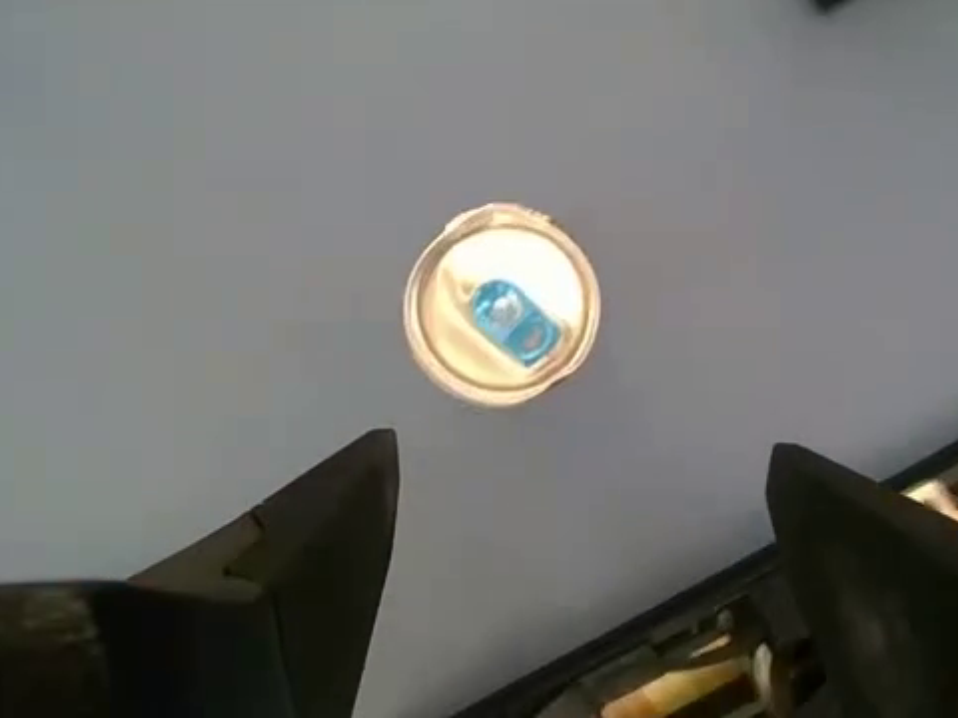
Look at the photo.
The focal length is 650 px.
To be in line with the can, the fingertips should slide two centimetres left.
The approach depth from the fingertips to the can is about seven centimetres.
